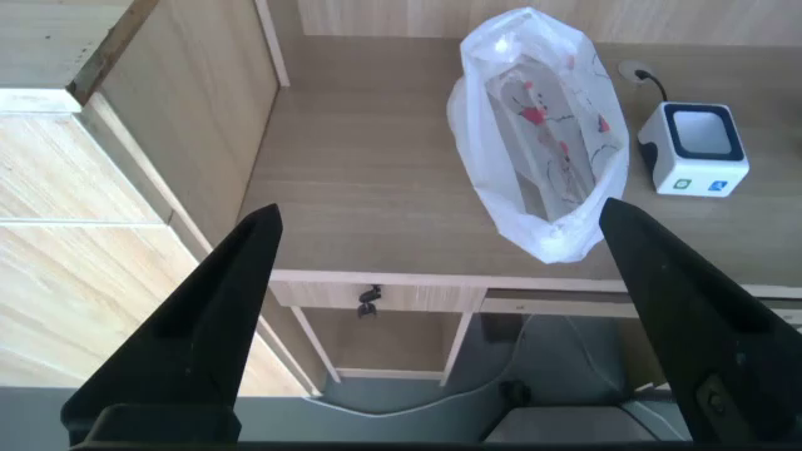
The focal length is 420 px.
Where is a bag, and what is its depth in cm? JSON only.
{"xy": [535, 118], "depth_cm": 60.1}
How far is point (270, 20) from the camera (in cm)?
56.5
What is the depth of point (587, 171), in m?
0.510
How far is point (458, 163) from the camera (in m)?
0.573
